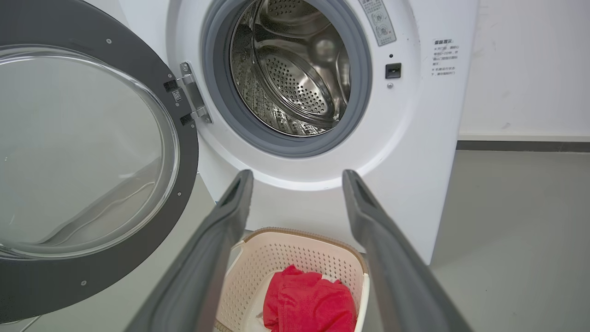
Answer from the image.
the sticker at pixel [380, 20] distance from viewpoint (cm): 32
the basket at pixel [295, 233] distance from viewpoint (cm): 56
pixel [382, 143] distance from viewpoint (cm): 43
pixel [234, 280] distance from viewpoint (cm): 52
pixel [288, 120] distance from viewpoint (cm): 82
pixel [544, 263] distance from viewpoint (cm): 52
